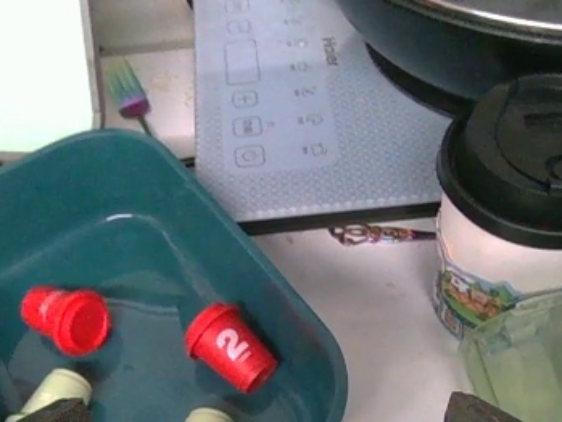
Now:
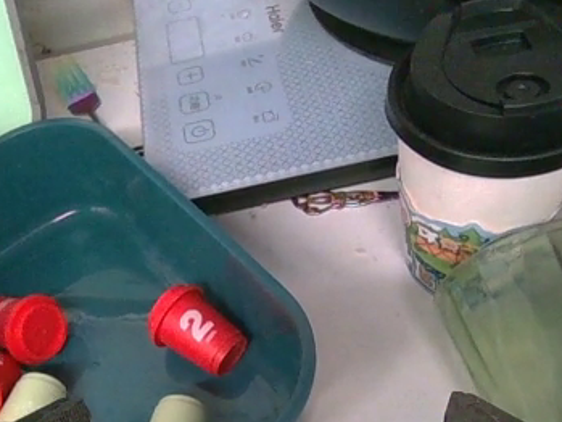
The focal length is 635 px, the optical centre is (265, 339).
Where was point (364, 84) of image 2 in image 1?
[411, 129]
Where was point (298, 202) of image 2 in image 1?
[335, 231]
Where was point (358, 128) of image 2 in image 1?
[402, 171]
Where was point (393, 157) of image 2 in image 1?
[433, 205]
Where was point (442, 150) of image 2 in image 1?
[485, 215]
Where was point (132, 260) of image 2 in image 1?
[172, 270]
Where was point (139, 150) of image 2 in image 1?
[190, 167]
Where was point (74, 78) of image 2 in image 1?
[127, 81]
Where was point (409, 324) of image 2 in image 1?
[430, 363]
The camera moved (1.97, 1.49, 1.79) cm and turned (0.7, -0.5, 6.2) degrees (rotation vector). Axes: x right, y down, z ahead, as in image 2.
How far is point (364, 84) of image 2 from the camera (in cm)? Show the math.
Match in image 1: (411, 129)
Lens distortion: small
Corrected for the turn = (411, 129) rotated by (-0.7, 0.5, -6.2) degrees = (393, 122)
Disparity in y = 122 - 84 = 38 px
Pixels from centre = 122 - 339 = -217 px
Depth = (focal length × move down - pixels from centre × move ahead) / disparity = (635 × 1.49 - (-217) × 1.79) / 38 = (946.15 - (-388.43)) / 38 = 1334.58 / 38 = 35.1 cm
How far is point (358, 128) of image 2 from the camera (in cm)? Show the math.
Match in image 1: (402, 171)
Lens distortion: small
Corrected for the turn = (402, 171) rotated by (-0.7, 0.5, -6.2) degrees = (389, 165)
Disparity in y = 165 - 128 = 37 px
Pixels from centre = 165 - 339 = -174 px
Depth = (focal length × move down - pixels from centre × move ahead) / disparity = (635 × 1.49 - (-174) × 1.79) / 37 = (946.15 - (-311.46)) / 37 = 1257.61 / 37 = 34.0 cm
